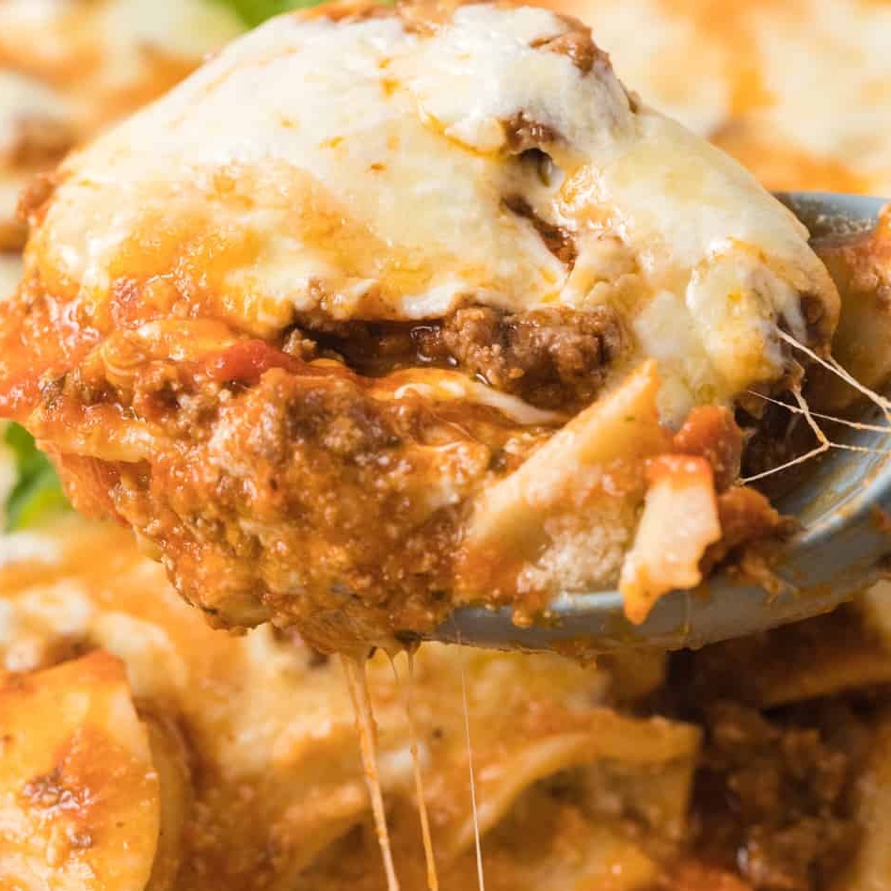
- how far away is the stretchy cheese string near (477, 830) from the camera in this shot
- approximately 38.4 cm
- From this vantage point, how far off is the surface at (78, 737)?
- approximately 38.1 cm
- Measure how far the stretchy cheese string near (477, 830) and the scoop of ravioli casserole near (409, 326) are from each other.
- approximately 7.1 cm
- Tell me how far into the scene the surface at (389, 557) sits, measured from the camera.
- approximately 33.5 cm
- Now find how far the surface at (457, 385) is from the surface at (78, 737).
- approximately 7.3 cm
